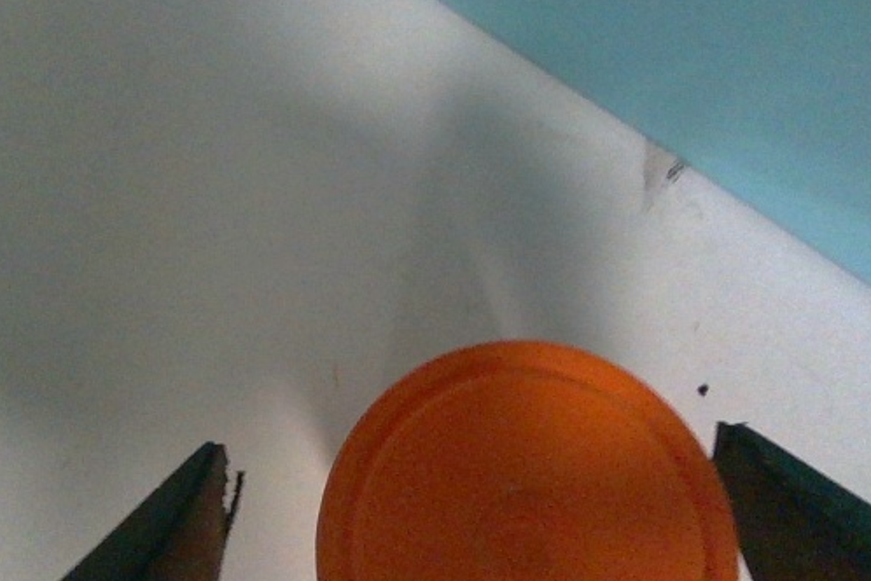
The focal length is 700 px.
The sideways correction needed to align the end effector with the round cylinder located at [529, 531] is 0.8cm to the right.
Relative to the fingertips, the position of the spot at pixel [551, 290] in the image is higher.
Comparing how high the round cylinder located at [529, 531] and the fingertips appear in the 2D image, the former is lower.
